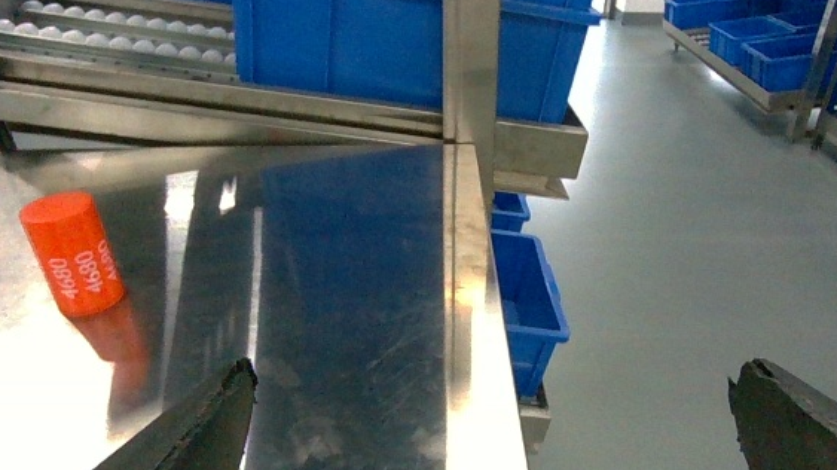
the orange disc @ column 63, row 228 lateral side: left
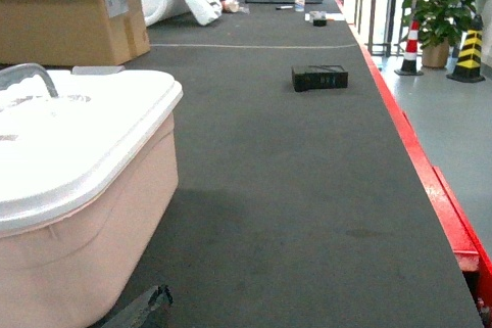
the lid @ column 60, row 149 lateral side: left
